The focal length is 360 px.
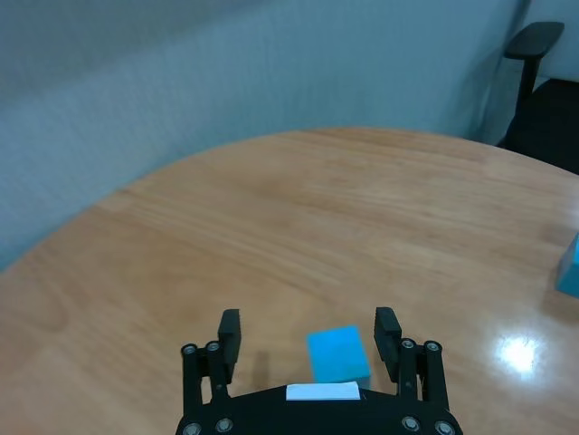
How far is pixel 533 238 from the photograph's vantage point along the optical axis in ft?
0.872

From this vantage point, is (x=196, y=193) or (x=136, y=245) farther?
(x=196, y=193)

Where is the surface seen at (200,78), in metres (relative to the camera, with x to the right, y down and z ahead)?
(-0.099, -0.165, 0.410)

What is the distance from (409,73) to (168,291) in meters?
0.680

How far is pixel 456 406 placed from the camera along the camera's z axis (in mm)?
195

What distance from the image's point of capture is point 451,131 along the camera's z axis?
3.459 feet

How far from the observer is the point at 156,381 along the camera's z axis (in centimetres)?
23.1

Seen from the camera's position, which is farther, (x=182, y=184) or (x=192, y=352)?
(x=182, y=184)

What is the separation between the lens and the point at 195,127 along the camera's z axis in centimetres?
43.4

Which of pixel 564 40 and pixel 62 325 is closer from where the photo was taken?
pixel 62 325

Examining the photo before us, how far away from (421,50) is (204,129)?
1.752ft

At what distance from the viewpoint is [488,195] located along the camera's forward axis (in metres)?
0.304

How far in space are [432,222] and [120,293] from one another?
263 millimetres

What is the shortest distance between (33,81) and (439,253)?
0.364 meters

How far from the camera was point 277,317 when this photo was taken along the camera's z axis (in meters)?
0.252

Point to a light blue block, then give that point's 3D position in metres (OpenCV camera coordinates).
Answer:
[339,354], at (0.030, 0.074, 0.196)

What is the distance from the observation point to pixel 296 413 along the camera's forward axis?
100mm

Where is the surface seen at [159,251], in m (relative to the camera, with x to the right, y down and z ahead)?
(-0.112, 0.027, 0.317)
